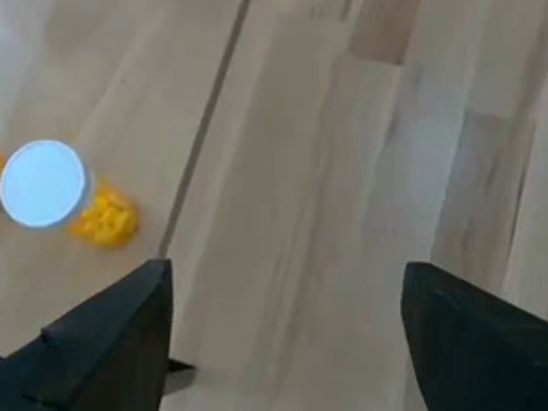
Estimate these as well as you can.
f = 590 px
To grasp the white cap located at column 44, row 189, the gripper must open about three centimetres.
